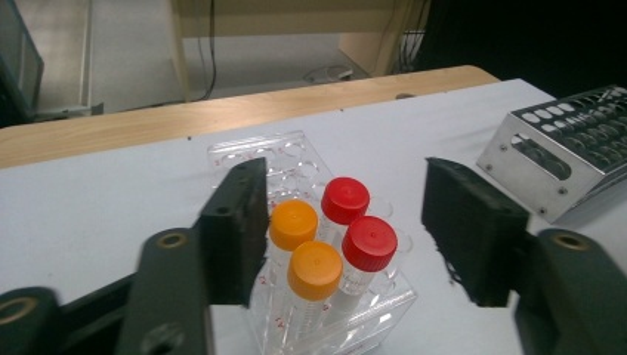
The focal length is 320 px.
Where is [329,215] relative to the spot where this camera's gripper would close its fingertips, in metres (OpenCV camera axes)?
(-0.003, 0.015, 0.033)

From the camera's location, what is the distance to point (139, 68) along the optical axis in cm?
179.6

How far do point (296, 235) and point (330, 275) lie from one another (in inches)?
0.87

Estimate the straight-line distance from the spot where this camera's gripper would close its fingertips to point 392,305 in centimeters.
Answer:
9.3

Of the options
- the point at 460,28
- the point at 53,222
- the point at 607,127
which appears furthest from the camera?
the point at 460,28

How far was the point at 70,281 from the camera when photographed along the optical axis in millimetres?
225

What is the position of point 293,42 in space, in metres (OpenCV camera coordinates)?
(-0.142, -0.981, 2.326)

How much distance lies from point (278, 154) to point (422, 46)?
4.882 feet

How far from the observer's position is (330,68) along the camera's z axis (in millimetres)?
2087

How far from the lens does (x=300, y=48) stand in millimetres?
2271

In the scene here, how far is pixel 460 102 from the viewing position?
49.7 centimetres

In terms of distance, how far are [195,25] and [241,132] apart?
1198 mm

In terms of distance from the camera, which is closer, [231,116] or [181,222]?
[181,222]

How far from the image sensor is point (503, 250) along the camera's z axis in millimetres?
71

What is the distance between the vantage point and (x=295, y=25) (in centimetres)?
151.3

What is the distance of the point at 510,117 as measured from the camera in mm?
336

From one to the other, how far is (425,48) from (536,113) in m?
1.288

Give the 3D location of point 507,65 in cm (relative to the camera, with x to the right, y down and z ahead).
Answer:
(72.1, -41.3, 117.9)

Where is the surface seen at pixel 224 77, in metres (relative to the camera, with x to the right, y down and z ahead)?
(-0.505, -0.566, 1.818)

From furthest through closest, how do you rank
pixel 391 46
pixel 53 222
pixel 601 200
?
1. pixel 391 46
2. pixel 601 200
3. pixel 53 222

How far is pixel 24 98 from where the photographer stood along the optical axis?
3.930ft

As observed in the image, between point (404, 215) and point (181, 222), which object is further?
point (404, 215)

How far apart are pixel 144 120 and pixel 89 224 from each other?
0.177m

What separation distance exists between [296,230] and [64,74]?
205.6 cm

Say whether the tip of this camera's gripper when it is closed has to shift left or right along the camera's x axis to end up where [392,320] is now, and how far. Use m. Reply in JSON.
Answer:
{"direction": "right", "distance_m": 0.037}

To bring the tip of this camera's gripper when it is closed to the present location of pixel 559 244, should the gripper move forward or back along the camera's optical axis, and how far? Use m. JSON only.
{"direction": "back", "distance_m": 0.049}

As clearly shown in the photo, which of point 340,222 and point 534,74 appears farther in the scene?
point 534,74
